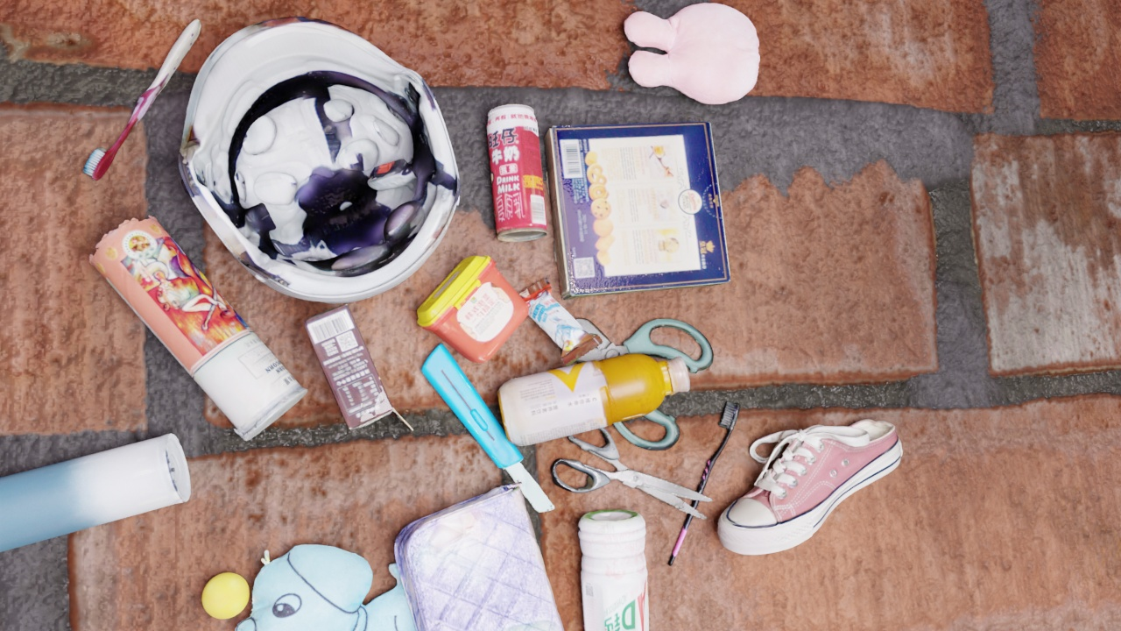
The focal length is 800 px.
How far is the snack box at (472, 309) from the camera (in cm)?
79.5
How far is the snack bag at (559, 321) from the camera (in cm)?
82.0
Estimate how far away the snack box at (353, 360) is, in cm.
74.4
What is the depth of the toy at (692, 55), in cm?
89.4
